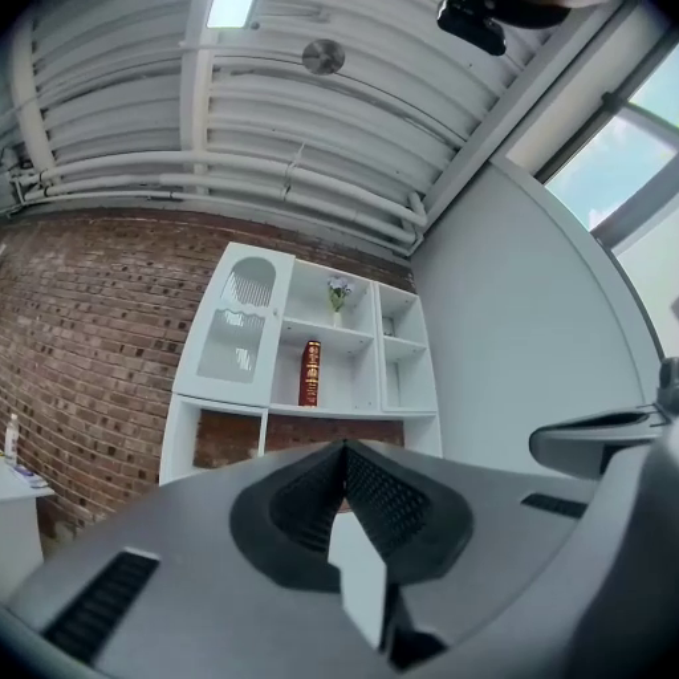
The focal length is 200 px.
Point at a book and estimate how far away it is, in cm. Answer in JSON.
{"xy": [309, 371], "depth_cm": 75.1}
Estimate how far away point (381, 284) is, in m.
0.974
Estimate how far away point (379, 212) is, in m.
1.397
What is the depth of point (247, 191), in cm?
105.9
